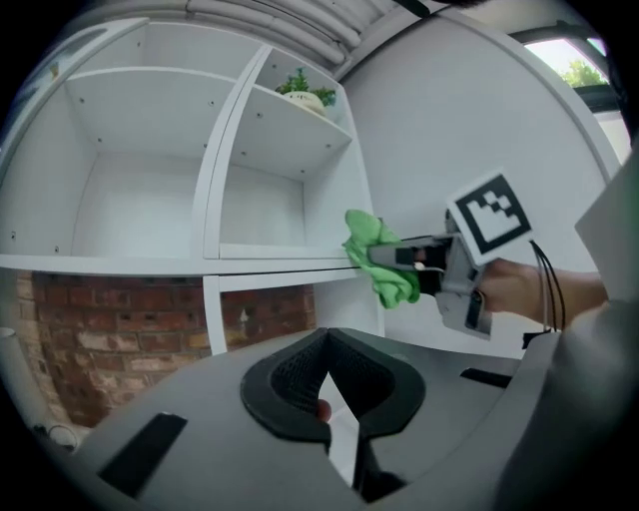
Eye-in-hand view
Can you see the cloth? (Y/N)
Y.
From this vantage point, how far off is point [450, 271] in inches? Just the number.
4.5
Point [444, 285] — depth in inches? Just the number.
4.8
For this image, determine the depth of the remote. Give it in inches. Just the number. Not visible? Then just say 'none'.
none
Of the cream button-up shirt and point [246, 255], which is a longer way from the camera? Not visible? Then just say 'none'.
none
